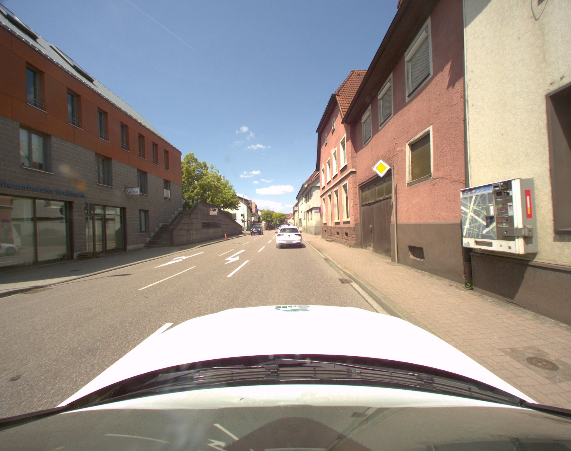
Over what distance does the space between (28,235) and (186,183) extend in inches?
839

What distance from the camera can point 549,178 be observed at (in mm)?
2739

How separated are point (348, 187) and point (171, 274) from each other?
9.47 m

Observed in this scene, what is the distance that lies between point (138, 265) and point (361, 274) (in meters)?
9.36

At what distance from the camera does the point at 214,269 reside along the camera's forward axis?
7.51 metres

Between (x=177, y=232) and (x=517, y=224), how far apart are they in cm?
1916

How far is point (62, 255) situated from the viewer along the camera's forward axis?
1076cm

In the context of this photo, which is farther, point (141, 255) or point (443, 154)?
point (141, 255)

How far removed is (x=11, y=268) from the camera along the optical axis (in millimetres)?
8559

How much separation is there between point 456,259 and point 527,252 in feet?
4.77

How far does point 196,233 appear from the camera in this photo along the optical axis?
21.1 meters

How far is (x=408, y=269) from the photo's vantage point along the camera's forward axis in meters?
5.81

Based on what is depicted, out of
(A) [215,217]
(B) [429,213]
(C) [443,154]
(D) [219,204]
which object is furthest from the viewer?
(D) [219,204]

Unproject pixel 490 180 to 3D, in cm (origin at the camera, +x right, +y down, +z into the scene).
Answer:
(332, -72, 353)

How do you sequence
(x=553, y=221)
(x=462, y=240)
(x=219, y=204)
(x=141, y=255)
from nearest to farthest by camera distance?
1. (x=553, y=221)
2. (x=462, y=240)
3. (x=141, y=255)
4. (x=219, y=204)

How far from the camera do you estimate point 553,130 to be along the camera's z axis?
2.74 meters

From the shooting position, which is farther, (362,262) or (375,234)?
(375,234)

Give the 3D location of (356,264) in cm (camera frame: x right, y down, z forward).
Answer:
(227, 135, 729)

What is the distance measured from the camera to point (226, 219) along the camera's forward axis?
31828mm

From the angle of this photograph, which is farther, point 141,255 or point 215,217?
point 215,217

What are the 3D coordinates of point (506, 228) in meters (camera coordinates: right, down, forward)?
(3.05, 0.06, 3.01)

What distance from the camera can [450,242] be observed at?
4.56 meters

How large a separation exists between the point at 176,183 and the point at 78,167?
34.2 feet
